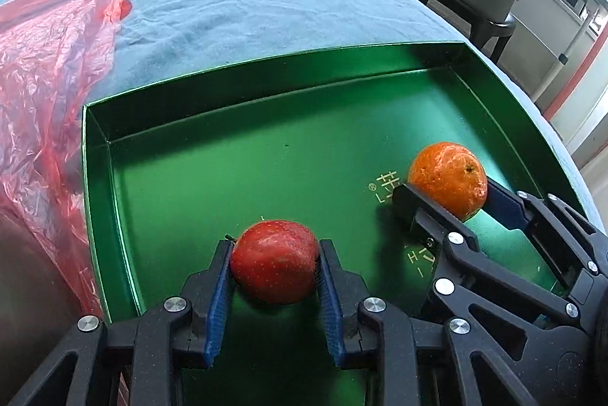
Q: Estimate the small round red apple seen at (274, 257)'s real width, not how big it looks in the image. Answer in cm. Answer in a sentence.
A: Side to side, the width of the small round red apple seen at (274, 257) is about 3.1cm.
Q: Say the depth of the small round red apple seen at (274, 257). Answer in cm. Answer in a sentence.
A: From the viewpoint of this photo, the small round red apple seen at (274, 257) is 9.8cm away.
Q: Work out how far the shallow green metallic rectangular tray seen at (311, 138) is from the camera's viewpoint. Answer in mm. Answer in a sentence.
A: The shallow green metallic rectangular tray seen at (311, 138) appears at a camera distance of 167mm.
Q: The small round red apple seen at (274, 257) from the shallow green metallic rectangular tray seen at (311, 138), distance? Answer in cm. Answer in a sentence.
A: distance from the small round red apple seen at (274, 257) to the shallow green metallic rectangular tray seen at (311, 138) is roughly 8.7cm
